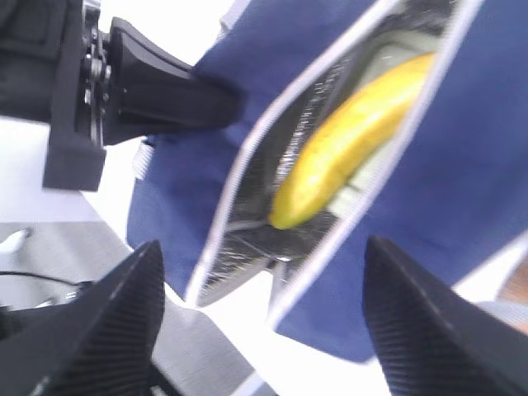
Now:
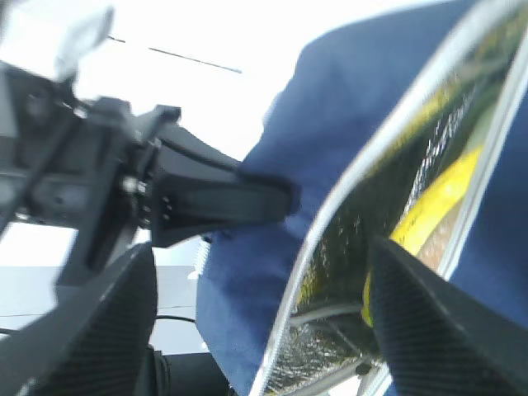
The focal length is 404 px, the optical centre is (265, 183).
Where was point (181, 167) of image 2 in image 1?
[143, 57]
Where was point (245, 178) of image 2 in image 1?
[200, 80]
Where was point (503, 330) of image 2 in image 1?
on the gripper
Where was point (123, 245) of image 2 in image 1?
[88, 131]
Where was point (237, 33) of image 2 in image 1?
out of view
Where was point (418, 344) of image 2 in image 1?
on the gripper
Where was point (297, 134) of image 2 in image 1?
[260, 37]
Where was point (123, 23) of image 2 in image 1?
out of view
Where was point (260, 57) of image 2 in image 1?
out of view
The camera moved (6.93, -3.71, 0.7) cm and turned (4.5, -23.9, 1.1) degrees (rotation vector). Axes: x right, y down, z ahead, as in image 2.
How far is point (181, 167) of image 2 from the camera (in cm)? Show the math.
In image 1: (143, 57)
Lens distortion: small
Without the rotation = (143, 57) rotated by (-4.5, 23.9, -1.1) degrees = (314, 96)
Parallax in x = 314 − 181 = 133 px
Pixels from centre = 314 − 265 = 49 px
Depth = (focal length × move right − pixels from centre × move ahead) / parallax = (404 × 6.93 − 49 × 0.7) / 133 = (2799.72 − 34.3) / 133 = 2765.42 / 133 = 20.8 cm
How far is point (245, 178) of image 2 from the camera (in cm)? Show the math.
In image 1: (200, 80)
Lens distortion: small
Without the rotation = (200, 80) rotated by (-4.5, 23.9, -1.1) degrees = (369, 112)
Parallax in x = 369 − 245 = 124 px
Pixels from centre = 369 − 265 = 104 px
Depth = (focal length × move right − pixels from centre × move ahead) / parallax = (404 × 6.93 − 104 × 0.7) / 124 = (2799.72 − 72.8) / 124 = 2726.92 / 124 = 22.0 cm
